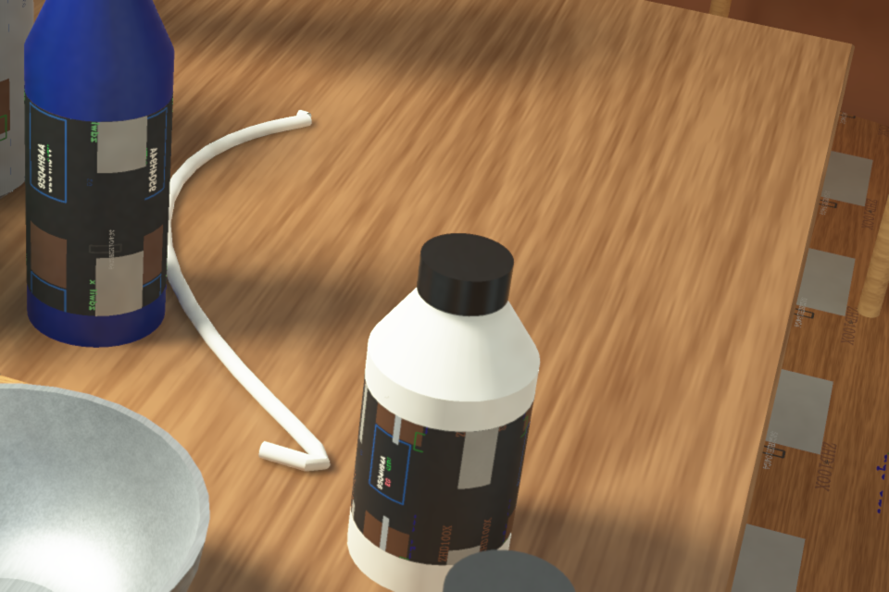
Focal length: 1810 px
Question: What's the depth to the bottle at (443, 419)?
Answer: approximately 574mm

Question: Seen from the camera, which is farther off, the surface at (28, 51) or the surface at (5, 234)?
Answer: the surface at (5, 234)

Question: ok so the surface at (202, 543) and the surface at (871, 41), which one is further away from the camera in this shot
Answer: the surface at (871, 41)

